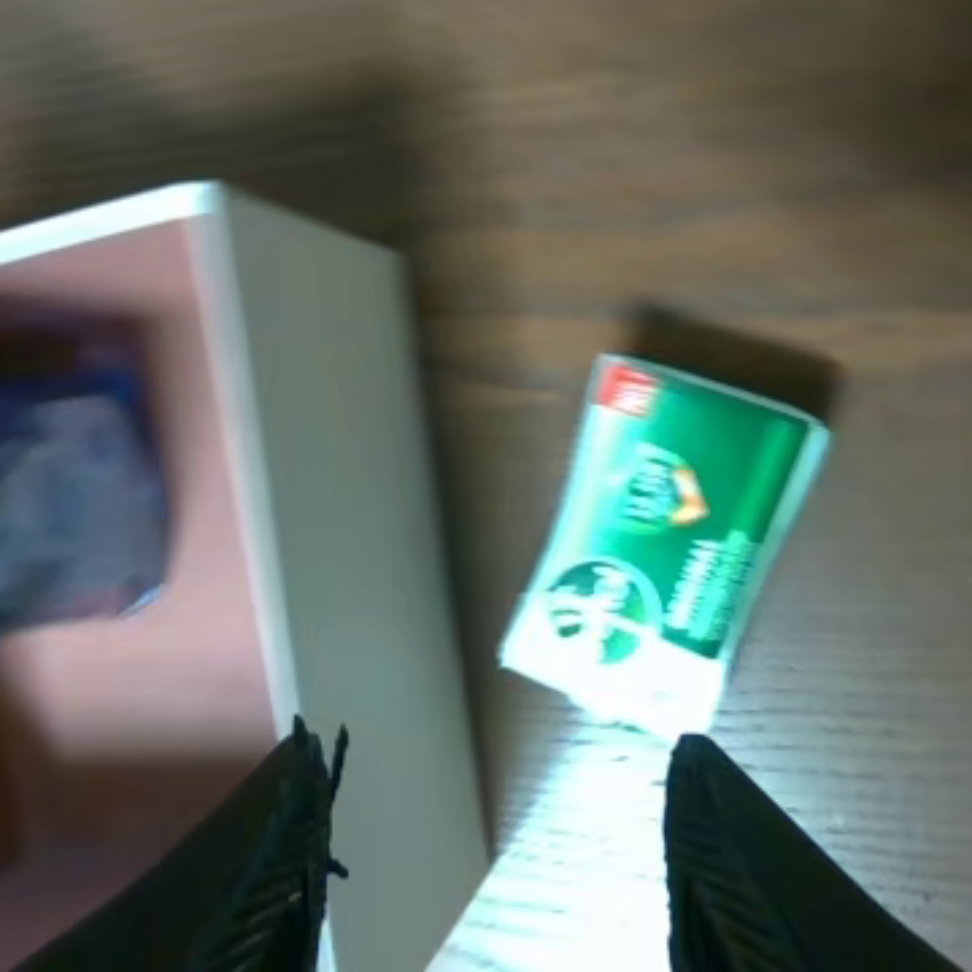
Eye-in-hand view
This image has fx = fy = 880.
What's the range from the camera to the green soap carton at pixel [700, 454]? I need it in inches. 8.1 in
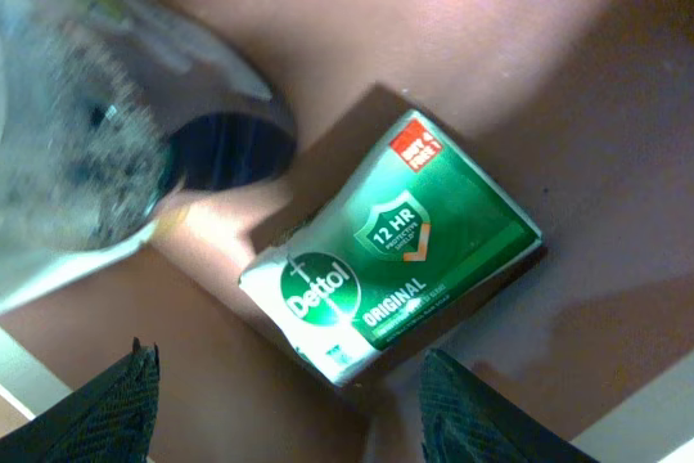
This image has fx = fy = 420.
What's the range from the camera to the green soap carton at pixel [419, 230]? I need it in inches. 4.8 in
